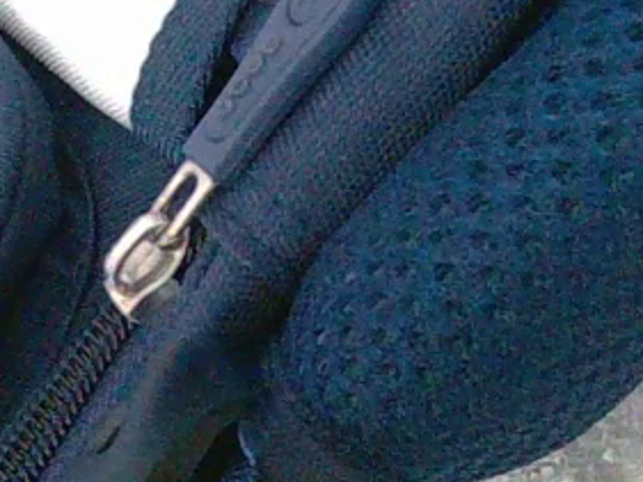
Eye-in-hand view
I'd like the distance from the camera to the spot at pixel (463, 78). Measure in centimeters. 9.2 centimeters
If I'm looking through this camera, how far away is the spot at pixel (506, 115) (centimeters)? 8.8 centimeters
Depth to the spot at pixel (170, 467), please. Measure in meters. 0.080 meters
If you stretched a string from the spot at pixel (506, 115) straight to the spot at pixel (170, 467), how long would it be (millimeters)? 46 millimeters
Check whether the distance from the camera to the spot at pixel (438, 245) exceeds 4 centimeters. yes
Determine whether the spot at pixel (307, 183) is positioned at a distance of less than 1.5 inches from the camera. no
